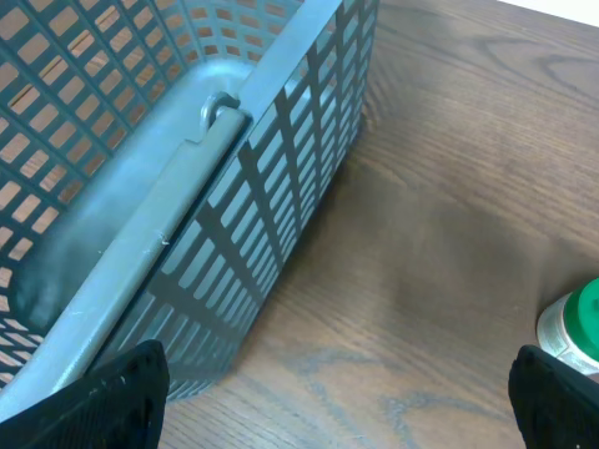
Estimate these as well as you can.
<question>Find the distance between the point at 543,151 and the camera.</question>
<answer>43.6 cm, roughly.</answer>
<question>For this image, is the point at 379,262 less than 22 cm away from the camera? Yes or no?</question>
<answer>No.</answer>
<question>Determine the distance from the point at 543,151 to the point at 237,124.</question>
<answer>I get 41.4 cm.</answer>
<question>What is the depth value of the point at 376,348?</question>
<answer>That's 37.3 cm.</answer>
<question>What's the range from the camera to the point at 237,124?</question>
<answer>The depth is 15.6 cm.</answer>
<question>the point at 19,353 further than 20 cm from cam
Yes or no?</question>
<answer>Yes.</answer>
